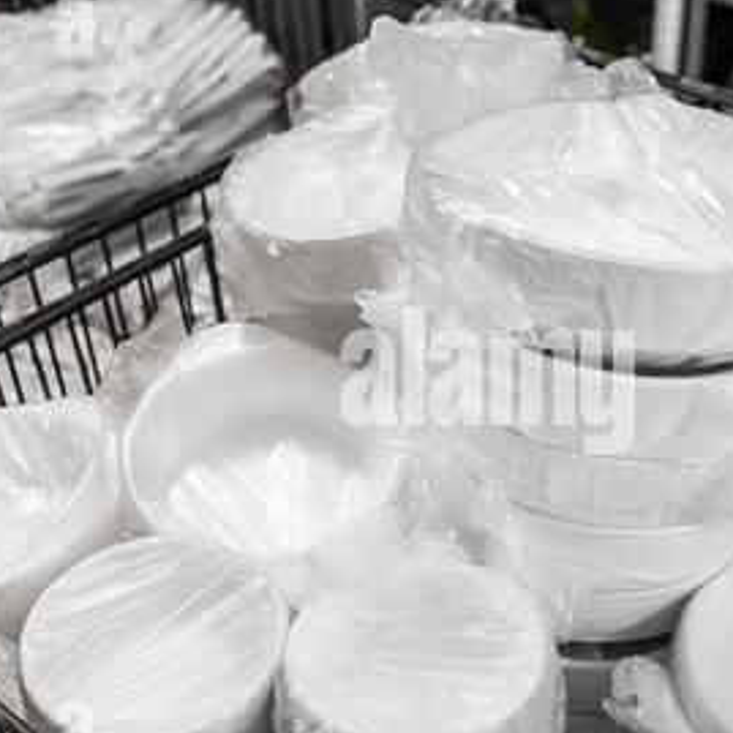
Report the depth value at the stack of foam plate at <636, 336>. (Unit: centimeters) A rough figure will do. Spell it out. Seventy-one centimetres.
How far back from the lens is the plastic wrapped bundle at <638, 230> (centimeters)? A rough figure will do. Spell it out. Seventy-three centimetres.
